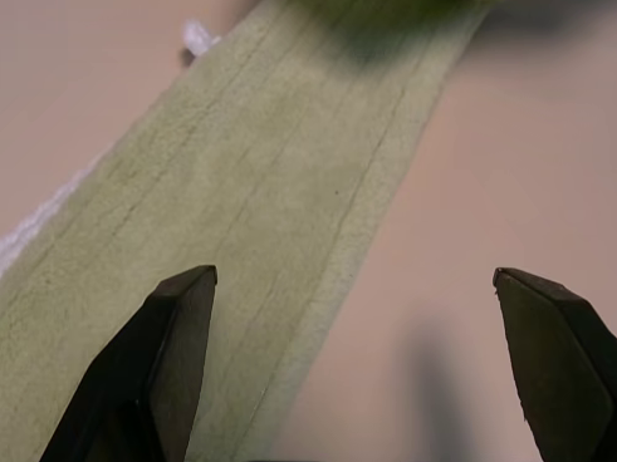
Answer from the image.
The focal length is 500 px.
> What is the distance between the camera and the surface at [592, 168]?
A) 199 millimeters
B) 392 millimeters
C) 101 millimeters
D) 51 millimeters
A) 199 millimeters
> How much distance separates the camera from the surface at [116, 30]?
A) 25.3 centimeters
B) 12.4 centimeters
A) 25.3 centimeters
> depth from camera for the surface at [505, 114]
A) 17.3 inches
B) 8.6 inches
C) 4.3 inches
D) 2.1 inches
B) 8.6 inches
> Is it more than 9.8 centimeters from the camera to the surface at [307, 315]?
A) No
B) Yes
B) Yes
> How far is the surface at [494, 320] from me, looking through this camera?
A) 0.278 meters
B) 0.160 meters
B) 0.160 meters
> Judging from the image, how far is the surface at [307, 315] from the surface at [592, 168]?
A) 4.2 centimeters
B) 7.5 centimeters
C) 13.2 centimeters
C) 13.2 centimeters
